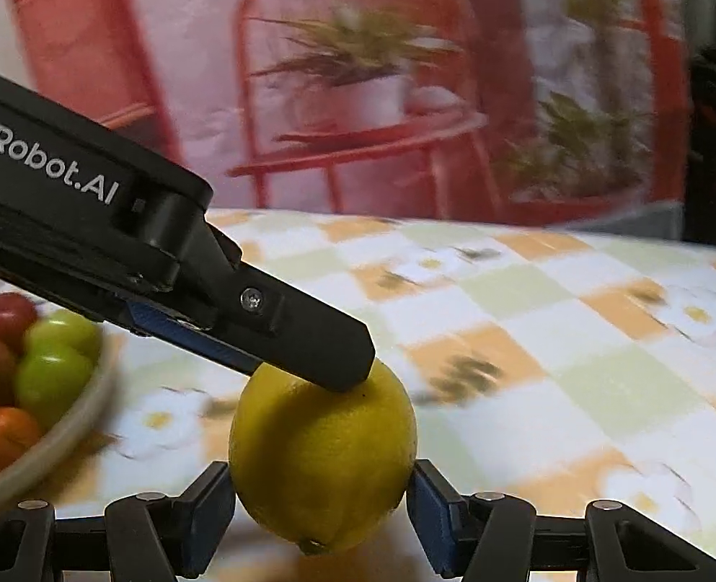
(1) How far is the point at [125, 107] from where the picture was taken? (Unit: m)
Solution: Approx. 0.790 meters
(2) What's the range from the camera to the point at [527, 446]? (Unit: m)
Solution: Approx. 0.208 meters
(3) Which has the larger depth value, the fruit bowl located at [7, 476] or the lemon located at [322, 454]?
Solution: The fruit bowl
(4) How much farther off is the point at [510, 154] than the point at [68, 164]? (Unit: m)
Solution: Approx. 0.896 meters
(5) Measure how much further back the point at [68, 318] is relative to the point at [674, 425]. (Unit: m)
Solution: Approx. 0.098 meters
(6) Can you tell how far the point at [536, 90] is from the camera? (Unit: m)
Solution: Approx. 0.925 meters
